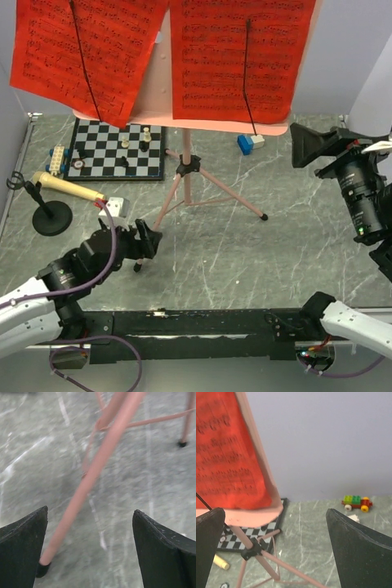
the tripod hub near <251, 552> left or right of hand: Left.
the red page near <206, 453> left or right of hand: Left.
